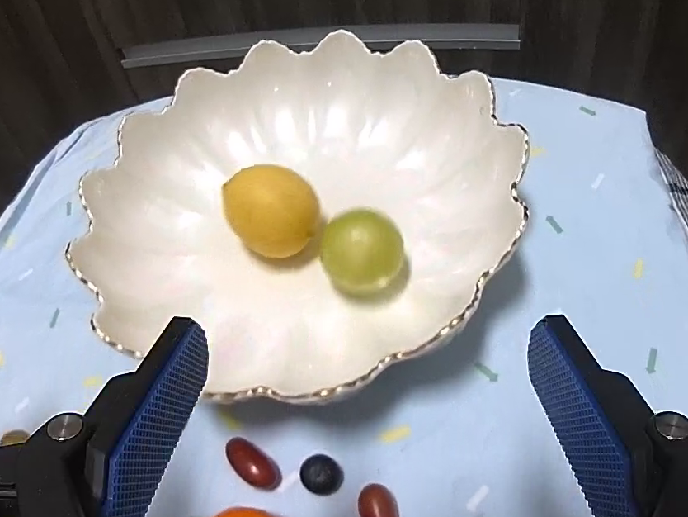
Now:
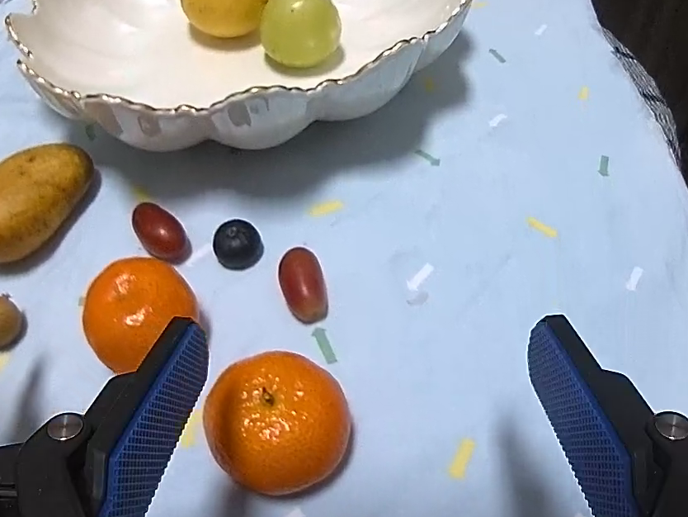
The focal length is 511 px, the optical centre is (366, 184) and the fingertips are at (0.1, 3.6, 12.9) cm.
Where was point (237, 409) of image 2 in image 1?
out of view
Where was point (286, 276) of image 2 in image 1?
[365, 508]
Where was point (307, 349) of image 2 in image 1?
out of view
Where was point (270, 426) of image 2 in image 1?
out of view
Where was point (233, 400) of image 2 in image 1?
out of view
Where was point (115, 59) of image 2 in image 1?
[179, 259]
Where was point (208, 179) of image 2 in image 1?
[288, 406]
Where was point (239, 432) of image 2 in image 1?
out of view
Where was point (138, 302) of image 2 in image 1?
out of view
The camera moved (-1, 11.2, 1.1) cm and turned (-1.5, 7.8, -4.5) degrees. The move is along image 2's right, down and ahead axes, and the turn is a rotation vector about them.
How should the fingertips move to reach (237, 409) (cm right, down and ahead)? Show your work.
In image 1: out of view, so can't triangulate
Estimated depth ~ 13.7 cm
Right of the camera ~ -3.8 cm
Down from the camera ~ 6.6 cm
Offset = (right, down, depth) - fingertips = (-3.8, 6.6, 13.7) - (0.1, 3.6, 12.9) = (-3.9, 3.0, 0.8) cm
Between the fingers? no
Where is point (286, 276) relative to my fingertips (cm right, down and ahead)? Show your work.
In image 1: (365, 508)
Lens distortion: too large to triangulate
Estimated depth ~ 19.8 cm
Right of the camera = (x - centre x) * depth / focal length = (286 - 366) * 19.8 / 511 = -3.1 cm
Down from the camera = (y - centre y) * depth / focal length = (276 - 184) * 19.8 / 511 = 3.6 cm
Offset = (right, down, depth) - fingertips = (-3.1, 3.6, 19.8) - (0.1, 3.6, 12.9) = (-3.2, 0.0, 6.9) cm
Between the fingers? no
